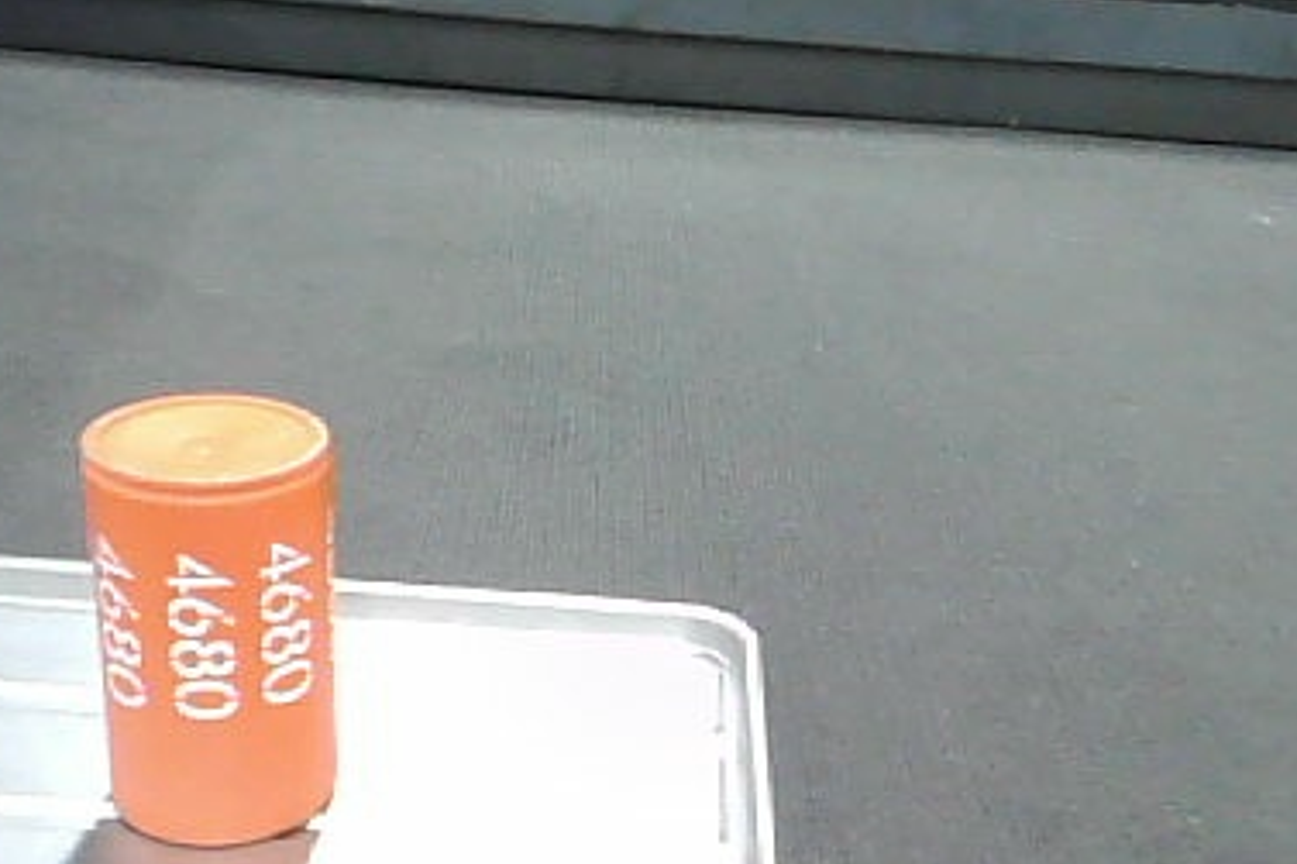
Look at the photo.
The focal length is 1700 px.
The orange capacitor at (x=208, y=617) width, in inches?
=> 1.7 inches
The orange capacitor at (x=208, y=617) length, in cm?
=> 9.0 centimeters
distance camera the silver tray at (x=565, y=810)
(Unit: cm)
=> 36.1 centimeters
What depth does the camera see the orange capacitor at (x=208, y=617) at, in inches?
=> 12.7 inches
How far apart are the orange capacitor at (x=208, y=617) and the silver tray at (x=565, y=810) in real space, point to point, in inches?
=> 3.4 inches
